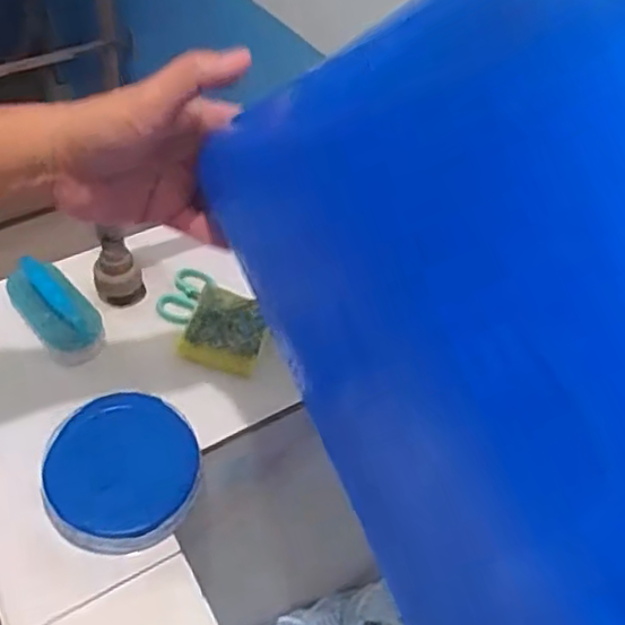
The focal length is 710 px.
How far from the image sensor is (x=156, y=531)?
53.2 centimetres

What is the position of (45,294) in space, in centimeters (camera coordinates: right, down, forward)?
(-24.3, -1.6, 63.2)

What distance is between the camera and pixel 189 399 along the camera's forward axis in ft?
2.050

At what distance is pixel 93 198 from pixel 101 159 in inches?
1.26

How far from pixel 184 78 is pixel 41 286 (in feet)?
1.130

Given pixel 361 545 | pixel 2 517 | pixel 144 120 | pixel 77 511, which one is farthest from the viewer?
pixel 361 545

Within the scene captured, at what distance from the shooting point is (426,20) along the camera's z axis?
0.723 ft

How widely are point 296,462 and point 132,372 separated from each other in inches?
6.64

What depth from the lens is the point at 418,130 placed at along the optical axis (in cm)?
27.7

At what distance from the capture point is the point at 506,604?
40.6 centimetres

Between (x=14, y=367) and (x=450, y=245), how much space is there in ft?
1.470

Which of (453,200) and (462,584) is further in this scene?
(462,584)

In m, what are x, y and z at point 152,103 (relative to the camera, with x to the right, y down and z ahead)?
(-0.085, -0.111, 0.362)

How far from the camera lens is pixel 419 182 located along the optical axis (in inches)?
12.22

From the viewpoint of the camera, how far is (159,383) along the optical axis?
0.630 metres

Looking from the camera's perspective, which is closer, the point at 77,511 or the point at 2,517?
the point at 77,511

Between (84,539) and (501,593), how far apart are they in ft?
0.938

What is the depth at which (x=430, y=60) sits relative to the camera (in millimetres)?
237

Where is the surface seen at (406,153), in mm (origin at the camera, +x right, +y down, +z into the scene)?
(39, -66, 297)

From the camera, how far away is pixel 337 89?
288 millimetres

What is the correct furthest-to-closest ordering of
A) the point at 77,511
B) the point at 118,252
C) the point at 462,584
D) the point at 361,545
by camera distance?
the point at 361,545, the point at 118,252, the point at 77,511, the point at 462,584

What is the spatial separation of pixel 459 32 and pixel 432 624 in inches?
12.96

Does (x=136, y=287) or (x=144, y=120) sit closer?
(x=144, y=120)
